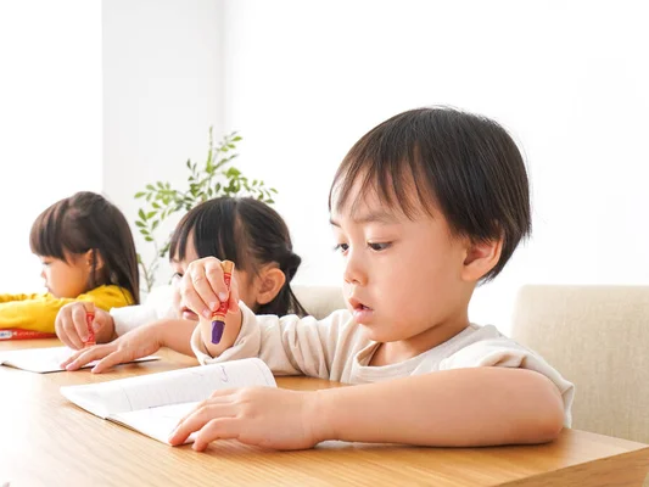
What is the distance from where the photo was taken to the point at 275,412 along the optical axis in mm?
652

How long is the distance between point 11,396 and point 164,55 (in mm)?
3003

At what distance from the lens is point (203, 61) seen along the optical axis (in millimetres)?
3847

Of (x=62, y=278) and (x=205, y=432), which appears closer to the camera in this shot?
(x=205, y=432)

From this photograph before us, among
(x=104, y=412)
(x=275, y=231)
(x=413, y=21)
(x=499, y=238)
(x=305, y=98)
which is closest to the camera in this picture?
(x=104, y=412)

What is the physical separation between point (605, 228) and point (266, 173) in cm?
175

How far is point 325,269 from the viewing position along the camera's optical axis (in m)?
3.16

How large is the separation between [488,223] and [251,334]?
0.41 metres

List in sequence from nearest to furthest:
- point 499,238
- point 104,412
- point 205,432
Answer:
1. point 205,432
2. point 104,412
3. point 499,238

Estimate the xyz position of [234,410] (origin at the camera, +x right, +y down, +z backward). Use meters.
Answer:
(-0.08, 0.14, -0.65)

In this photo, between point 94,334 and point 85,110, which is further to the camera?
point 85,110

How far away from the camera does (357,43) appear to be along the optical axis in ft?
9.99

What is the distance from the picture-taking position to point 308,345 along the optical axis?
44.2 inches

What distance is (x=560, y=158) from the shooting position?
2.28 metres

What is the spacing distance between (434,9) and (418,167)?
77.1 inches

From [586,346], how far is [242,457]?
687 mm

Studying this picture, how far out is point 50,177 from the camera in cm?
341

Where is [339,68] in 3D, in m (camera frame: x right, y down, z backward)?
(0.06, -0.70, -3.14)

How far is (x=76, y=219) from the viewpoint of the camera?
2130 mm

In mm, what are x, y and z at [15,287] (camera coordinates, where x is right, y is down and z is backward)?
(-1302, 187, -3260)

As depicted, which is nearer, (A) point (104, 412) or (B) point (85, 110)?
(A) point (104, 412)

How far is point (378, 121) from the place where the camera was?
2.90m

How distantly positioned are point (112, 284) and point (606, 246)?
54.0 inches
